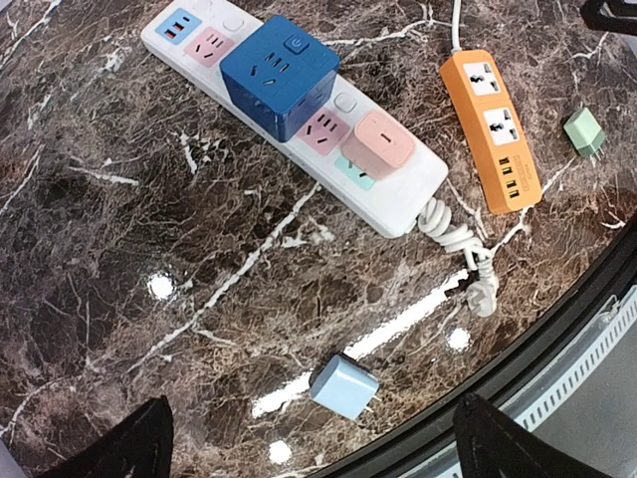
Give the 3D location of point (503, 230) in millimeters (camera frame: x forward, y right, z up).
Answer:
(299, 189, 9)

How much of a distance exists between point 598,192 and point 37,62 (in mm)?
686

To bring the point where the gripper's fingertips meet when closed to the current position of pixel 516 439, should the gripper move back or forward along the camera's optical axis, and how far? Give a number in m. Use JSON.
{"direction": "back", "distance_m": 0.031}

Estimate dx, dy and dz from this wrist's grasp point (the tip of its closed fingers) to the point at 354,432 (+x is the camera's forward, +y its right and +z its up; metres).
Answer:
(0.194, 0.040, -0.127)

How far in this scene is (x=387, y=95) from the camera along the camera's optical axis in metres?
0.294

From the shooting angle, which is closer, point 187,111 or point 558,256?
point 187,111

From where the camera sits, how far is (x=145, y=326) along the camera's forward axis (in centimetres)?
27.6

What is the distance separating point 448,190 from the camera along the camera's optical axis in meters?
0.296

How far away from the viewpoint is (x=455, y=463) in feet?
0.943

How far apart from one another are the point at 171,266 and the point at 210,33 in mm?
208

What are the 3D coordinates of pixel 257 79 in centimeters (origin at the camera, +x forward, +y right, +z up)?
(19.8, -3.3, 10.1)

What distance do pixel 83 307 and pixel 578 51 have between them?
26.29 inches

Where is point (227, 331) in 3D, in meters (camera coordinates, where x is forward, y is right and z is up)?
(0.281, -0.071, -0.078)

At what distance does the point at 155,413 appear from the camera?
8.2 centimetres

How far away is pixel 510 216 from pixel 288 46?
25.8 centimetres

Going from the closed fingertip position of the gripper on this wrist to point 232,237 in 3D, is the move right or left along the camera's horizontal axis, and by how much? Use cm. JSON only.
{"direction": "left", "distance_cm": 6.8}

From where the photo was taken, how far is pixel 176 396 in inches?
10.89

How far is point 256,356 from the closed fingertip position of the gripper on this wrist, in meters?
0.201

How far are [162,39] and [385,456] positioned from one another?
0.447 m

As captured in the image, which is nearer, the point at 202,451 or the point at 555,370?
the point at 202,451

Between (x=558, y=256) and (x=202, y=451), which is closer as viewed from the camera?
(x=202, y=451)

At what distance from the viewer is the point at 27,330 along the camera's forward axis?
0.875ft

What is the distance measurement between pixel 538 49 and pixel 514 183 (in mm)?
211

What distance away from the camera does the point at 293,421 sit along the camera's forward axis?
28.3 centimetres

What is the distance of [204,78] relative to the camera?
255 millimetres
